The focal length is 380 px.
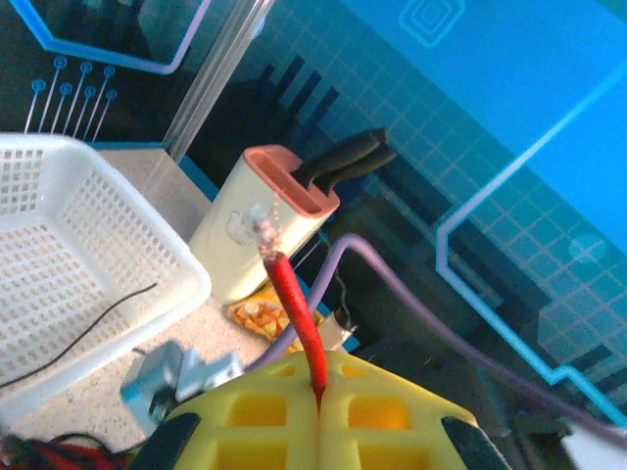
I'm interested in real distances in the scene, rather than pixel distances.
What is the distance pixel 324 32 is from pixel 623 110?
0.440m

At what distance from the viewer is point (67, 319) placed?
0.400 metres

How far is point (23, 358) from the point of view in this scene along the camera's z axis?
0.352 metres

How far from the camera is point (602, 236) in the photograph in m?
0.521

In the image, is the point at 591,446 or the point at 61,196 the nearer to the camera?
the point at 591,446

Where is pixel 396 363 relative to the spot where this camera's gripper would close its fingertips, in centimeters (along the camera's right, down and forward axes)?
(3.6, 2.4, 7.8)

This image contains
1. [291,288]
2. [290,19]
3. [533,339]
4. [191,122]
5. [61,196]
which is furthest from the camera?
[191,122]

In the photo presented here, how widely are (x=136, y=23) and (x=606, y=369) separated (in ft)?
2.791

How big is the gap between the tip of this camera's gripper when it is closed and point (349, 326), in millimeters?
462

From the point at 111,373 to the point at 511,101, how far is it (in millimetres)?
610

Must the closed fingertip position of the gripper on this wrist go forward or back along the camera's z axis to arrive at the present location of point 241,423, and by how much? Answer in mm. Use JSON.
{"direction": "back", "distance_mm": 22}

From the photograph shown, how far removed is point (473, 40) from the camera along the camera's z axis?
1.761 ft

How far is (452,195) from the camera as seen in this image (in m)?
0.596

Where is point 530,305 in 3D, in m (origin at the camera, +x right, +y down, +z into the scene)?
(0.333, 0.110, 0.580)

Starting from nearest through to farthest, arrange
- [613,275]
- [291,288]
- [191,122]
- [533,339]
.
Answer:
1. [291,288]
2. [613,275]
3. [533,339]
4. [191,122]

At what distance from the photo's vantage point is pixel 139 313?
45.0cm

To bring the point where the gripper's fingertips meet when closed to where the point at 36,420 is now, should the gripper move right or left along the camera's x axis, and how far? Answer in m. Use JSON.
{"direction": "left", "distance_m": 0.243}

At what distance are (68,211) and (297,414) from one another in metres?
0.504

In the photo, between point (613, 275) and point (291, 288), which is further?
point (613, 275)

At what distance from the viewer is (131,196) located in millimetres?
444

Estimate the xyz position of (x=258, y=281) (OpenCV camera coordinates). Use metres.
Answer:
(-0.080, 0.068, 0.551)

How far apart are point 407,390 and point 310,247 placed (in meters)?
0.653

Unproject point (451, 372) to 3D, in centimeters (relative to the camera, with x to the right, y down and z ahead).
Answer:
(6.1, 6.2, 16.9)

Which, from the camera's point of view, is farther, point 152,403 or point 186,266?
point 186,266

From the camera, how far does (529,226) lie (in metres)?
0.558

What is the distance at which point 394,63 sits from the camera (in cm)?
59.0

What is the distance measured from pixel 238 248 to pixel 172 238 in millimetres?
101
